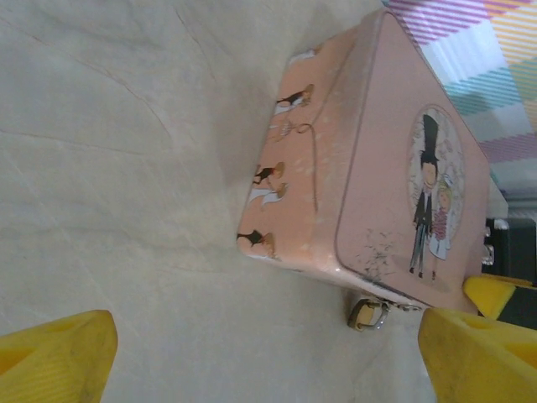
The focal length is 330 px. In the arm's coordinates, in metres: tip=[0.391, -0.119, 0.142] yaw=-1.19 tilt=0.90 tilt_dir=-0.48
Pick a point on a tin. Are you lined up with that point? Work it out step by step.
Tin: pixel (377, 168)
Spot straight below the gripper: (113, 281)
Offset right in the image ≈ 0.123 m
Offset up in the image ≈ 0.065 m
Image right, in the arm's axes = (cos(yaw), sin(yaw)) = (cos(-1.19), sin(-1.19)) = (0.372, -0.928)
Image up, in the arm's axes = (-sin(yaw), cos(yaw)) = (0.928, 0.372)
Move = offset right × image right + offset up × image up = 0.123 × (0.372, -0.928) + 0.065 × (0.928, 0.372) = (0.106, -0.090) m
Goal = tip + move = (0.391, -0.119) + (0.106, -0.090) = (0.497, -0.209) m
Distance to move = √(0.106² + (-0.090)²) = 0.139 m
Lined up (within 0.02 m)? 0.139 ≥ 0.02, so no
